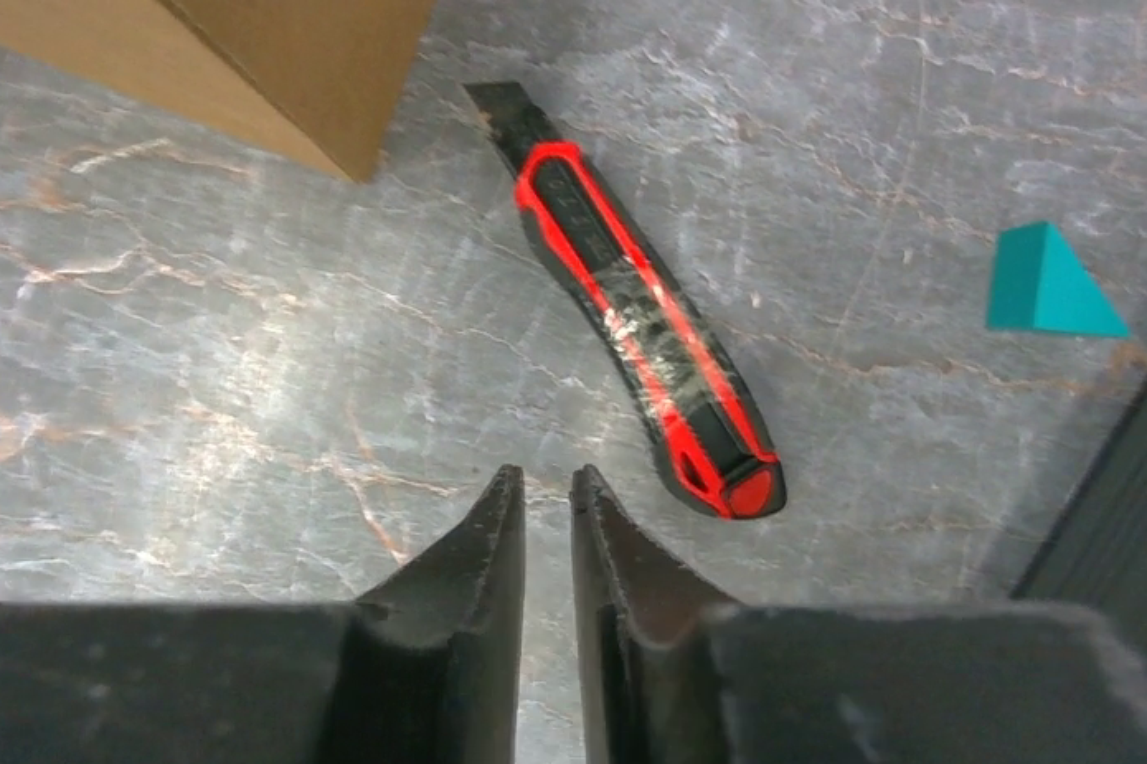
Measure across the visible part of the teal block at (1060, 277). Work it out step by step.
Actual span ≈ 3.1 cm
Edges: (1057, 331), (1063, 238)
Span in the image = √((1063 − 1057)² + (331 − 238)²) = 93 px
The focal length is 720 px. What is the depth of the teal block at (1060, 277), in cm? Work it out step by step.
Depth = focal length × actual span ÷ span in the image = 720 × 3.1 ÷ 93 = 24.0 cm
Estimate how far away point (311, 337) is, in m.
0.25
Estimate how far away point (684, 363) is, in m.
0.24
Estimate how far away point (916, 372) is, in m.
0.26
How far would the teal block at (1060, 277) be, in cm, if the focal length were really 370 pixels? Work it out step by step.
Depth = focal length × actual span ÷ span in the image = 370 × 3.1 ÷ 93 = 12.3 cm
